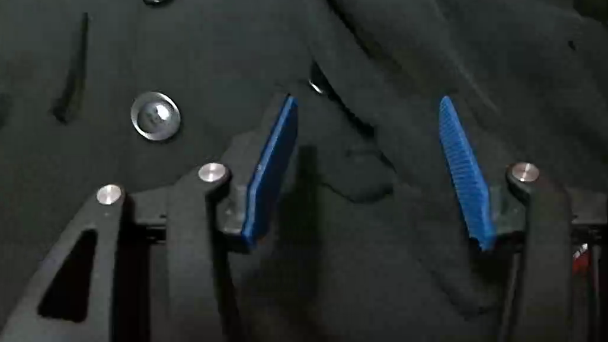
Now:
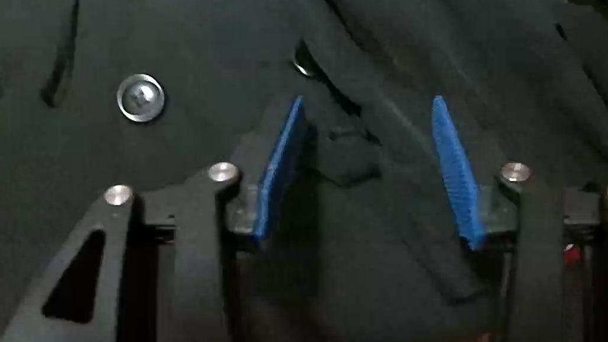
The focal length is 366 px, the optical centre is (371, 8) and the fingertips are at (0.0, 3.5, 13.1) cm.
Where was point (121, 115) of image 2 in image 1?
[136, 132]
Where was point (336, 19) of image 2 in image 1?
[350, 40]
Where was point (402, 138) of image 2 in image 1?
[411, 148]
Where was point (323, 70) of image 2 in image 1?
[336, 91]
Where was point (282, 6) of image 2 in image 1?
[294, 25]
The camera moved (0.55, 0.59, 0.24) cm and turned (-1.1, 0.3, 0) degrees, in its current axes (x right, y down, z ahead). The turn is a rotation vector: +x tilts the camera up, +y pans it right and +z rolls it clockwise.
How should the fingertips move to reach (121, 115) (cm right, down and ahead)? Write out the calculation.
Same point in image 1: (136, 132)
Lens distortion: too large to triangulate
Depth by eye ≈ 13.2 cm
Right of the camera ≈ -11.3 cm
Down from the camera ≈ 4.8 cm
From the fingertips = (right, down, depth) − fingertips = (-11.3, 4.8, 13.2) − (0.0, 3.5, 13.1) = (-11.3, 1.3, 0.1) cm
Is that point where the fingertips would close? no
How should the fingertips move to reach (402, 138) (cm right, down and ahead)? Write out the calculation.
Same point in image 1: (411, 148)
Lens distortion: too large to triangulate
Depth by eye ≈ 13.0 cm
Right of the camera ≈ 1.2 cm
Down from the camera ≈ 4.9 cm
From the fingertips = (right, down, depth) − fingertips = (1.2, 4.9, 13.0) − (0.0, 3.5, 13.1) = (1.2, 1.4, -0.1) cm
Is that point where the fingertips would close? maybe
